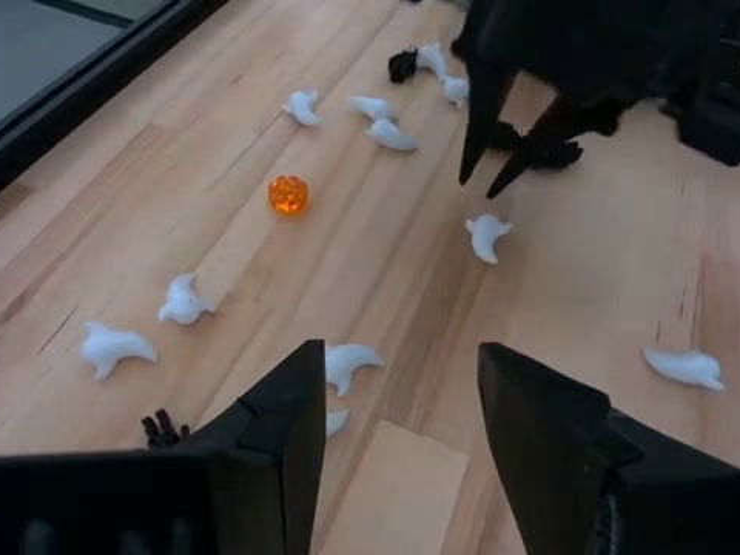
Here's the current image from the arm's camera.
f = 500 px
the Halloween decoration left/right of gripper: left
